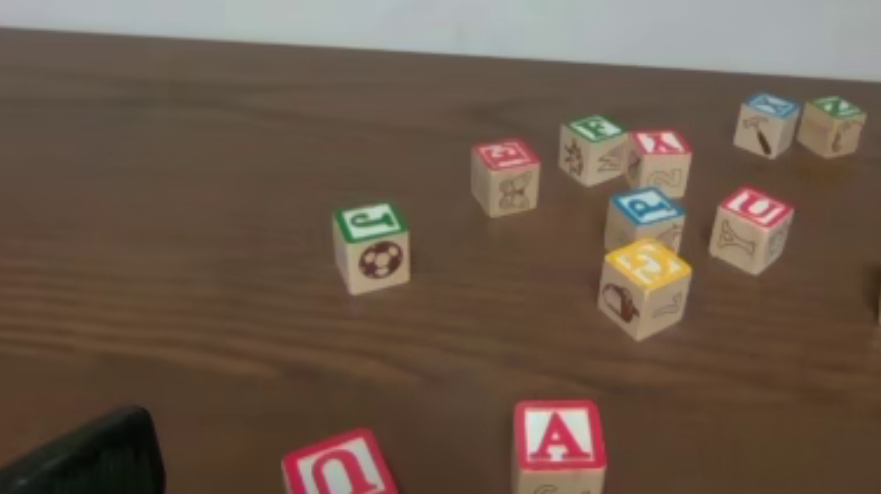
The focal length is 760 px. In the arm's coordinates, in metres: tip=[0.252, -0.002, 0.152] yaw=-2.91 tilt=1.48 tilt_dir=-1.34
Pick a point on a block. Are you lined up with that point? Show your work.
Block: pixel (561, 457)
Going straight down, the gripper lands: below the picture
Gap right in the picture ≈ 0.020 m
Gap up in the picture ≈ 0.106 m
Picture right, in the arm's axes = (cos(yaw), sin(yaw)) = (cos(-2.91), sin(-2.91)) = (-0.973, -0.230)
Picture up, in the arm's axes = (-sin(yaw), cos(yaw)) = (0.230, -0.973)
Move = gap right * picture right + gap up * picture up = 0.020 * (-0.973, -0.230) + 0.106 * (0.230, -0.973) = (0.005, -0.108) m
New position = tip + move = (0.252, -0.002) + (0.005, -0.108) = (0.257, -0.110) m
Distance to move = sqrt(0.005^2 + (-0.108)^2) = 0.108 m
Lined up (within 0.02 m)? 0.108 >= 0.02, so no
